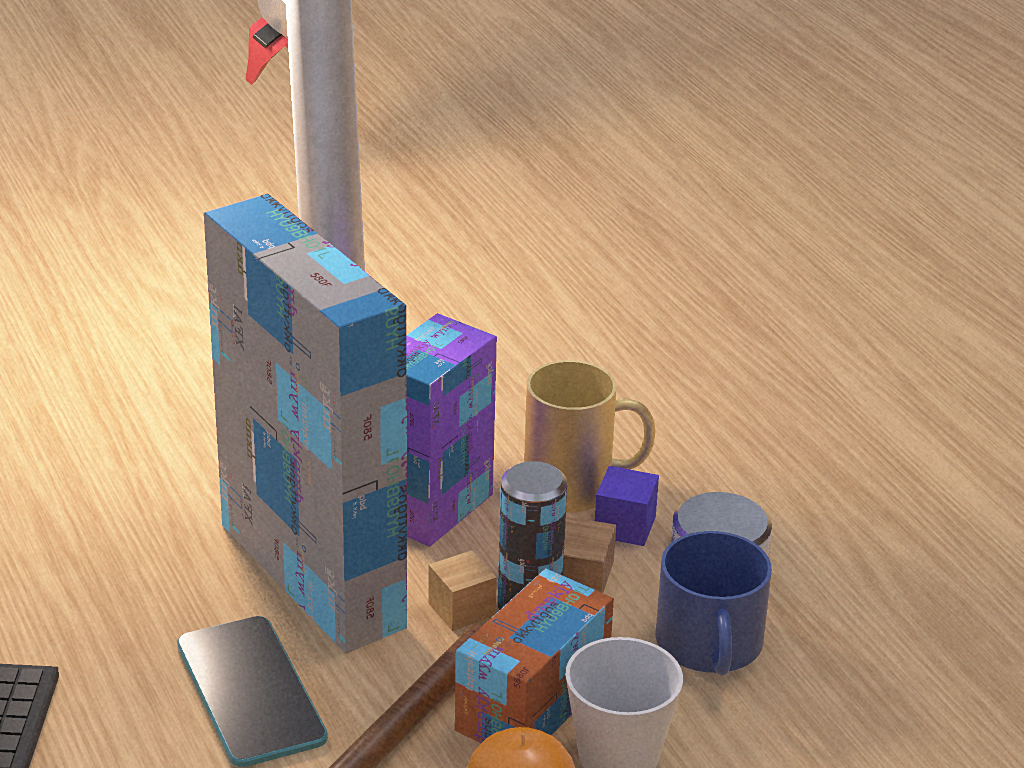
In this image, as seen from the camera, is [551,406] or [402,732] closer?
[402,732]

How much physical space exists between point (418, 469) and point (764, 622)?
0.318 meters

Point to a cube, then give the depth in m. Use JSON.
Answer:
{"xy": [628, 503], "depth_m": 1.882}

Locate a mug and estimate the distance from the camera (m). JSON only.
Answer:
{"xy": [578, 426], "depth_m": 1.889}

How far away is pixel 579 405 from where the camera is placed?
196.6 cm

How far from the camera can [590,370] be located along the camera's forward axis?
6.369ft

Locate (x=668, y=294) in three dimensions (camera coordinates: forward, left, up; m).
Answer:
(2.255, -0.161, 0.092)

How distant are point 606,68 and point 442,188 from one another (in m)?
0.372

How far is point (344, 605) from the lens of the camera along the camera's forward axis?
1.745m

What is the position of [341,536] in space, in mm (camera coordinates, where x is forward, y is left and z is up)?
(1710, 133, -119)

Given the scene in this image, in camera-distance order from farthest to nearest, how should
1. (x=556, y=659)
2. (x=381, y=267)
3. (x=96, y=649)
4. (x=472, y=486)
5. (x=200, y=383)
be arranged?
(x=381, y=267)
(x=200, y=383)
(x=472, y=486)
(x=96, y=649)
(x=556, y=659)

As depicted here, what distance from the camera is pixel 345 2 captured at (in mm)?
1834

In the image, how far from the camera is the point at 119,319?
218.8cm

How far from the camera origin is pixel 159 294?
2230mm

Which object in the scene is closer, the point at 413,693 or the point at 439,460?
the point at 413,693

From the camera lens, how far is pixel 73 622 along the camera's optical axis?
1.797m

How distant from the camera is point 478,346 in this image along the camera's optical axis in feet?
6.072

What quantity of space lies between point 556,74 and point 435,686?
1156 millimetres

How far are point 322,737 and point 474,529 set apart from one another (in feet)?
0.978
